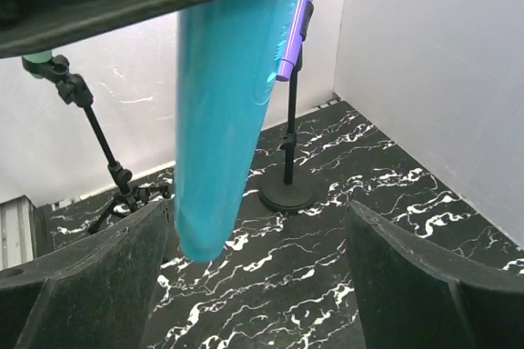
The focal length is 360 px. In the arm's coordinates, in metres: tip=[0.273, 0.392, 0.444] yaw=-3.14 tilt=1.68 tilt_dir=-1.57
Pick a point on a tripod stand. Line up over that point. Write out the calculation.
Tripod stand: pixel (54, 68)
Where the gripper would land: (254, 210)
Gap right in the picture ~ -0.245 m
Gap up in the picture ~ 0.285 m
Picture right, in the arm's axes = (cos(yaw), sin(yaw)) = (cos(-3.14), sin(-3.14)) = (-1.000, -0.002)
Picture up, in the arm's axes = (-sin(yaw), cos(yaw)) = (0.002, -1.000)
Move = gap right * picture right + gap up * picture up = -0.245 * (-1.000, -0.002) + 0.285 * (0.002, -1.000) = (0.246, -0.285) m
Goal = tip + move = (0.273, 0.392) + (0.246, -0.285) = (0.519, 0.107) m
Length of the move = sqrt(0.246**2 + (-0.285)**2) = 0.376 m
Lined up before the move (within 0.02 m)? 0.376 >= 0.02, so no
